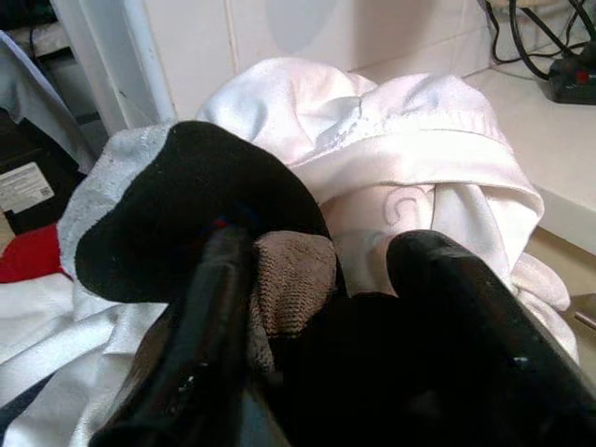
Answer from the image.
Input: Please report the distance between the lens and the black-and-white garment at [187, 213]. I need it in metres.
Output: 0.096 metres
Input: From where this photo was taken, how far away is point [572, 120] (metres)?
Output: 0.404 metres
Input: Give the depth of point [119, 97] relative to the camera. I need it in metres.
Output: 0.381 metres
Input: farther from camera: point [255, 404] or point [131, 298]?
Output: point [131, 298]
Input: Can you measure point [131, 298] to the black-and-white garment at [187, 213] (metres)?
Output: 0.026 metres
